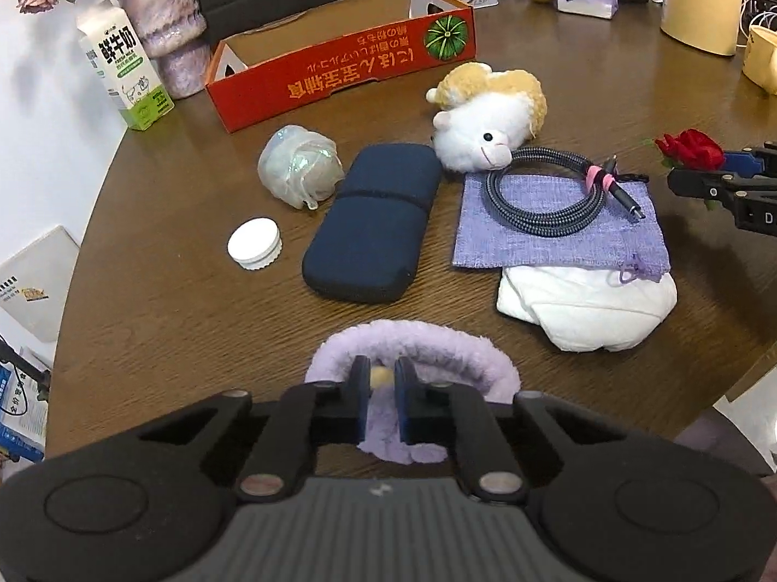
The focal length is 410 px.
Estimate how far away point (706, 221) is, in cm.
24.2
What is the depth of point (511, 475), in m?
0.062
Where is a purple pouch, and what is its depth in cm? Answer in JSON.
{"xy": [560, 240], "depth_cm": 24.7}
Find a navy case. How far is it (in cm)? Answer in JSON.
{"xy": [374, 224], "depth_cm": 26.3}
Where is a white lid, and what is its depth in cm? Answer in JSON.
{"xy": [254, 243], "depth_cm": 29.6}
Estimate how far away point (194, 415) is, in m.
0.082
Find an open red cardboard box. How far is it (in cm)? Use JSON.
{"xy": [341, 76], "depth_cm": 44.8}
